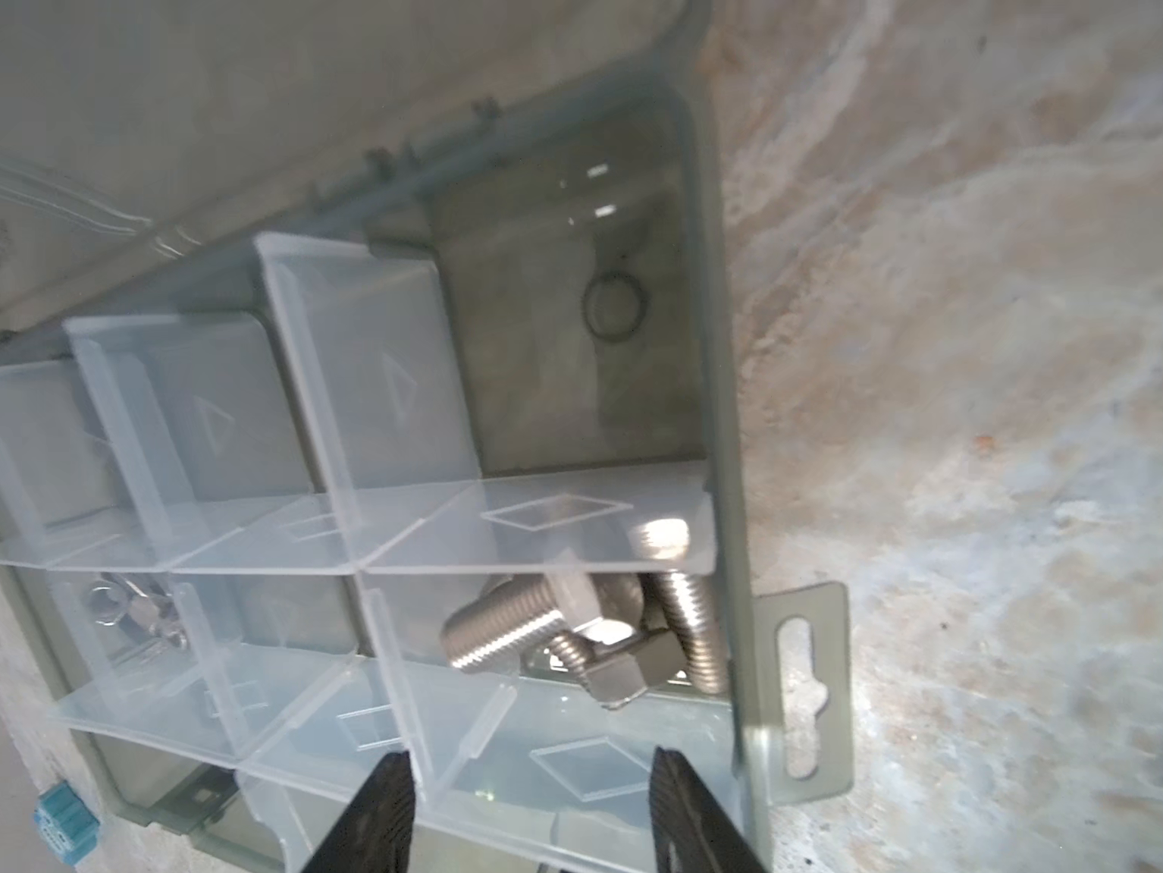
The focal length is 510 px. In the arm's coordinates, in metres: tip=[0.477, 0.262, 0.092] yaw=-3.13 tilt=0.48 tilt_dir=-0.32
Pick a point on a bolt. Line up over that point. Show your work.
Bolt: pixel (684, 592)
Spot straight below the gripper: (589, 668)
Gap right in the picture ≈ 0.019 m
Gap up in the picture ≈ 0.018 m
Picture right, in the arm's axes = (cos(yaw), sin(yaw)) = (cos(-3.13), sin(-3.13)) = (-1.000, -0.012)
Picture up, in the arm's axes = (-sin(yaw), cos(yaw)) = (0.012, -1.000)
Move = gap right × picture right + gap up × picture up = 0.019 × (-1.000, -0.012) + 0.018 × (0.012, -1.000) = (-0.019, -0.018) m
New position = tip + move = (0.477, 0.262) + (-0.019, -0.018) = (0.458, 0.244) m
Distance to move = √((-0.019)² + (-0.018)²) = 0.026 m
Lined up before moving (within 0.02 m)? 0.026 ≥ 0.02, so no
